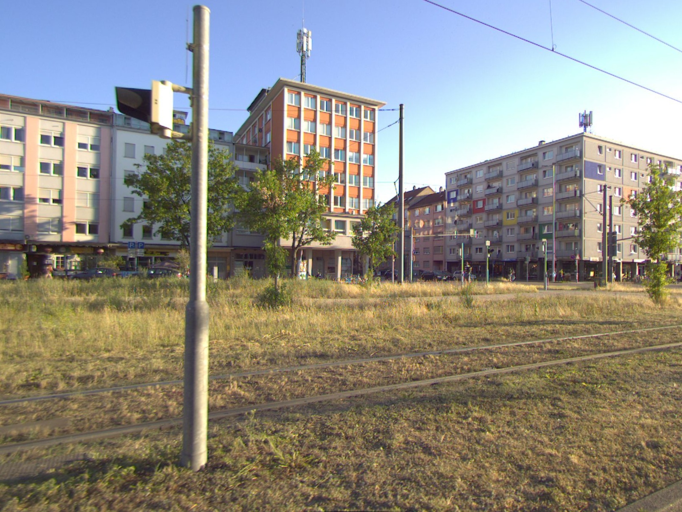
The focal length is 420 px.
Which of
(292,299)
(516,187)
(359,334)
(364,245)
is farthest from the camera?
(516,187)

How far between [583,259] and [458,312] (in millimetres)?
62257

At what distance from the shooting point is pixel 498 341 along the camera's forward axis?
8.31 m

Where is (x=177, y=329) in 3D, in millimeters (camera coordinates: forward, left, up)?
(9776, 3737, -1622)

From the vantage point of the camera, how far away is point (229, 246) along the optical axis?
2090 inches

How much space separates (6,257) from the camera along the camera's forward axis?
43.5 meters

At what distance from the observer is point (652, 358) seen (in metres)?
6.39

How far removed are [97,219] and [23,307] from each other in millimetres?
39543

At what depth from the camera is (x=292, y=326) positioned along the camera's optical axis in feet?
31.0

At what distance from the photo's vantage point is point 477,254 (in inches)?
3089

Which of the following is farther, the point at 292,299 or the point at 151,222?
the point at 151,222

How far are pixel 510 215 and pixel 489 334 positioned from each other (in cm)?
6861

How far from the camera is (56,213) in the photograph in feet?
149

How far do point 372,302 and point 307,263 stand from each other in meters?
37.9

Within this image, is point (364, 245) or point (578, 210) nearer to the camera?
point (364, 245)

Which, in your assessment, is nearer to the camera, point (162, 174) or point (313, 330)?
point (313, 330)

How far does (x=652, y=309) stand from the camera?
46.4 ft

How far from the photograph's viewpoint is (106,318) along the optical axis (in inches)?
434

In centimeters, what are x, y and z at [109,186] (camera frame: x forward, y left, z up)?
(4740, 2555, 735)

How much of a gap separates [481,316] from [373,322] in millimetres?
3957

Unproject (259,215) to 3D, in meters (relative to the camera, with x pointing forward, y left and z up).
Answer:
(14.79, 2.82, 1.34)

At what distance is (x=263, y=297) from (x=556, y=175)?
61387mm

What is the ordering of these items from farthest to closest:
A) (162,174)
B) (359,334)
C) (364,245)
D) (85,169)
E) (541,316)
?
(85,169)
(162,174)
(364,245)
(541,316)
(359,334)
